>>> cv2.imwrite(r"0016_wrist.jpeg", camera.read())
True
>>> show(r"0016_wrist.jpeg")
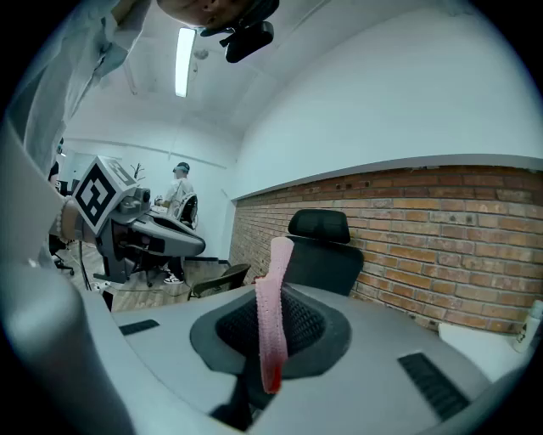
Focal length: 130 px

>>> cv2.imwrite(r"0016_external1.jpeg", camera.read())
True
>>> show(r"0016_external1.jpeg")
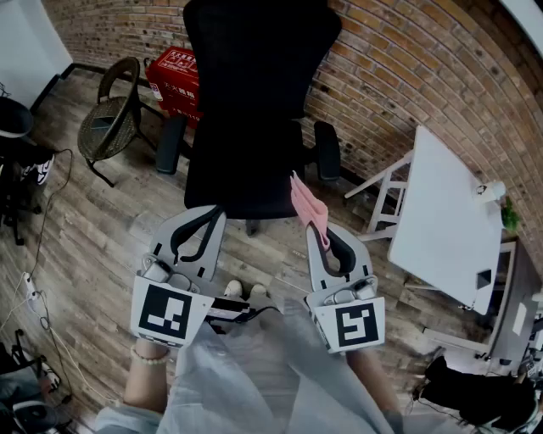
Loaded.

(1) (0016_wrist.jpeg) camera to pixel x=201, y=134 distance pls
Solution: Roughly 2.328 metres.
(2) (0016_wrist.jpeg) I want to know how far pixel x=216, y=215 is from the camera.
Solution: Roughly 2.591 metres.
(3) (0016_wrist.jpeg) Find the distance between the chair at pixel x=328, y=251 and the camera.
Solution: Roughly 0.733 metres.
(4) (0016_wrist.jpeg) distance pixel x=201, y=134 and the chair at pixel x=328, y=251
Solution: Roughly 3.246 metres.
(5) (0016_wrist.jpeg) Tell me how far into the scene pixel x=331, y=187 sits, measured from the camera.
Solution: Roughly 0.879 metres.
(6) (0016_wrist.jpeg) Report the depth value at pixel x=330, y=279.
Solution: Roughly 0.653 metres.
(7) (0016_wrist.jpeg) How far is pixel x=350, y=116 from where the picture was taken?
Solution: Roughly 0.629 metres.
